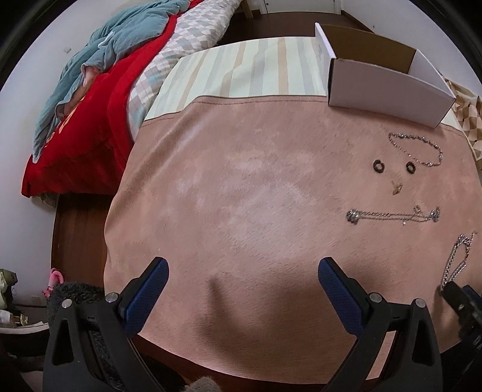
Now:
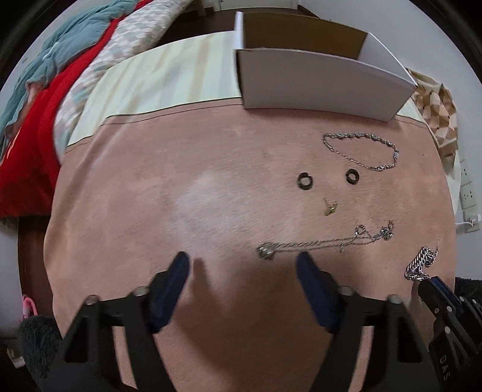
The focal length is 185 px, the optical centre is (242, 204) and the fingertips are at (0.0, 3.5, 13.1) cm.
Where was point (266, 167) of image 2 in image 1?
[350, 152]
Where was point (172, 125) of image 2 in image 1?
[267, 110]
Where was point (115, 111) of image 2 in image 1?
[204, 93]
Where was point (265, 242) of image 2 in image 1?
[351, 210]
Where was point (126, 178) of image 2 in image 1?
[224, 149]
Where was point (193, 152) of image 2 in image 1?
[290, 134]
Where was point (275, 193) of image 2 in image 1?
[357, 173]
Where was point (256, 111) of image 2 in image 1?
[337, 108]
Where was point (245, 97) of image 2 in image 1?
[330, 96]
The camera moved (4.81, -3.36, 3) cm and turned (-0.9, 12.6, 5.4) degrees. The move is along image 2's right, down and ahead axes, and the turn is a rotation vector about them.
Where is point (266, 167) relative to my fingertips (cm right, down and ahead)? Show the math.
Match in image 1: (350, 152)
Lens distortion: too large to triangulate
Depth by eye ≈ 15.0 cm
Right of the camera = (x - centre x) × depth / focal length = (266 - 242) × 15.0 / 185 = 1.9 cm
Down from the camera = (y - centre y) × depth / focal length = (167 - 204) × 15.0 / 185 = -3.0 cm
From the fingertips = (right, down, depth) - fingertips = (1.9, -3.0, 15.0) - (0.0, 3.5, 13.1) = (1.9, -6.5, 1.9) cm
Would closing now pinch that exact spot? no
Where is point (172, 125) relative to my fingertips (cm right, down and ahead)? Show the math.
Match in image 1: (267, 110)
Lens distortion: too large to triangulate
Depth by eye ≈ 16.9 cm
Right of the camera ≈ -7.2 cm
Down from the camera ≈ -8.2 cm
From the fingertips = (right, down, depth) - fingertips = (-7.2, -8.2, 16.9) - (0.0, 3.5, 13.1) = (-7.2, -11.7, 3.8) cm
Would closing now pinch that exact spot? no
